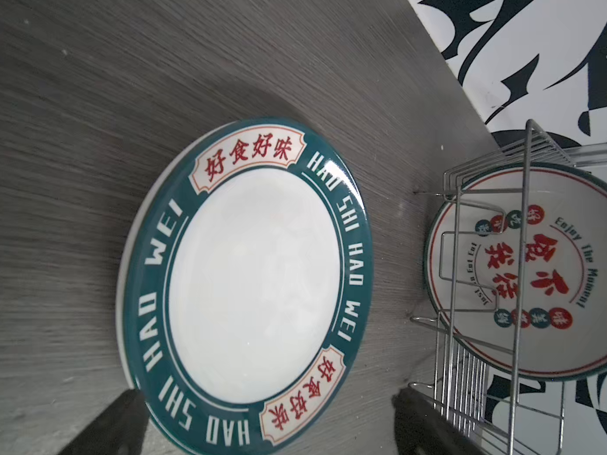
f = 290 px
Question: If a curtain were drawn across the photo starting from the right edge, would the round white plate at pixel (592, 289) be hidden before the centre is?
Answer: yes

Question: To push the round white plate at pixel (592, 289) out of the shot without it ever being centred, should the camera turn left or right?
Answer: left

